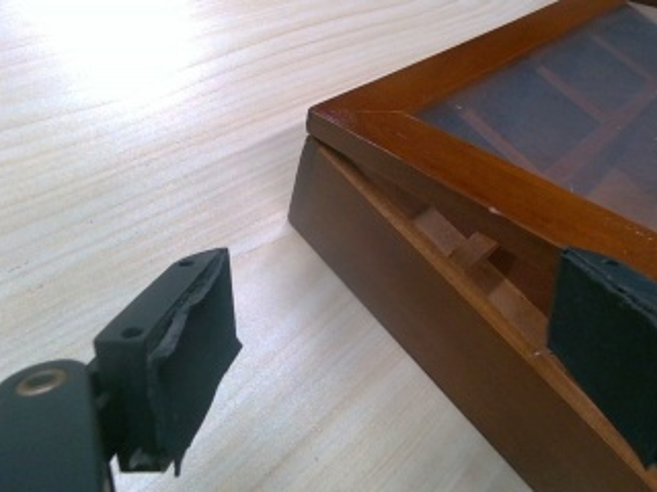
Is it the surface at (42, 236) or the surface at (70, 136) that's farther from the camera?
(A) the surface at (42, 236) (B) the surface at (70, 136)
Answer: B
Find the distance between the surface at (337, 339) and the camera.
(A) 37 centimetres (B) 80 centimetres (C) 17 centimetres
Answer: C
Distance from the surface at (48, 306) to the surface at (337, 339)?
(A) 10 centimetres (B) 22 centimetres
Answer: A
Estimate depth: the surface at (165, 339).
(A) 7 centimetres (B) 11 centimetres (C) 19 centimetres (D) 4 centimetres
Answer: A
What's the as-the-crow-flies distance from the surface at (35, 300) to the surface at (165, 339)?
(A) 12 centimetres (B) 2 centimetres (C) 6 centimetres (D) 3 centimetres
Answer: A
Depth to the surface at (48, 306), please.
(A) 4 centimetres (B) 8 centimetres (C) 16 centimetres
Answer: C
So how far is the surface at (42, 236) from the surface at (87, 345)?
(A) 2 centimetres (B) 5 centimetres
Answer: B
